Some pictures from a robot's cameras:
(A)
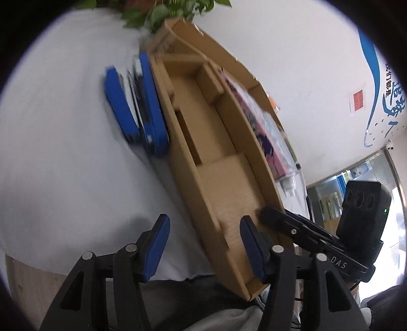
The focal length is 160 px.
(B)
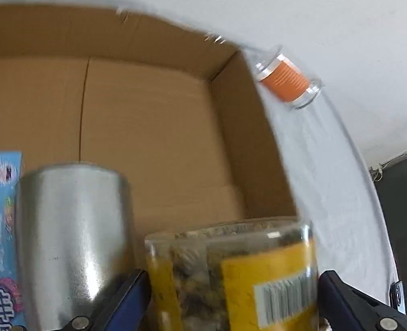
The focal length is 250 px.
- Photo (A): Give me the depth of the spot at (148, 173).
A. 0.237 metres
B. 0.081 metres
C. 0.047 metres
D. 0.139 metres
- D
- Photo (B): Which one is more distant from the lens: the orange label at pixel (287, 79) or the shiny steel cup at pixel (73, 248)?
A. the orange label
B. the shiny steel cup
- A
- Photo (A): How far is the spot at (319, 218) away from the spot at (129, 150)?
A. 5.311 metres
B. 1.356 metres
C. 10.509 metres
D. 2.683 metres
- D
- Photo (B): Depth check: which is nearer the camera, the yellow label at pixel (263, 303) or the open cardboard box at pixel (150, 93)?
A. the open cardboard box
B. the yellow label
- B
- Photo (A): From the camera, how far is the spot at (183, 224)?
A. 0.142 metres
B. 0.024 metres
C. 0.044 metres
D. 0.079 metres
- A
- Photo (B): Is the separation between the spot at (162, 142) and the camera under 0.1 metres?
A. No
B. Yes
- A
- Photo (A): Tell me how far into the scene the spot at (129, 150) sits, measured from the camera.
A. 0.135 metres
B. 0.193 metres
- A
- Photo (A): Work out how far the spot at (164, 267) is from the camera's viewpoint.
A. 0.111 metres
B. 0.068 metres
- A
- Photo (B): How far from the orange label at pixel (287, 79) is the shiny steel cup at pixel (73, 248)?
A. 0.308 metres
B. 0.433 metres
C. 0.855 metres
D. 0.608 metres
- B
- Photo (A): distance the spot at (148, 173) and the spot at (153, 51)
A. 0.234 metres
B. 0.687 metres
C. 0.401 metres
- A
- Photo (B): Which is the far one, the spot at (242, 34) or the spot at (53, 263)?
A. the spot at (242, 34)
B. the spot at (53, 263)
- A
